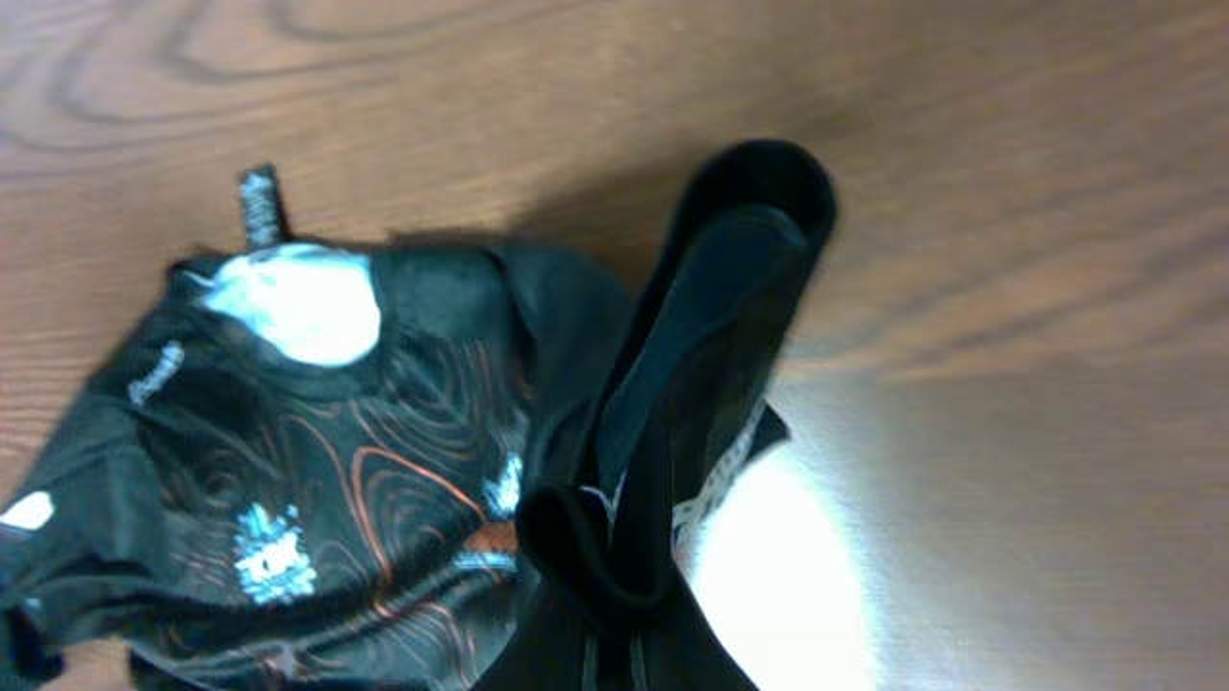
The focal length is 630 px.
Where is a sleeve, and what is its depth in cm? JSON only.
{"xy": [83, 534], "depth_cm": 45.7}
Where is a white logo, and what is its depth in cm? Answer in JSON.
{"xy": [143, 386], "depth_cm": 42.6}
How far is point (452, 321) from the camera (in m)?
0.332
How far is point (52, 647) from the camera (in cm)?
46.5
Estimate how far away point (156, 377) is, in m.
0.422
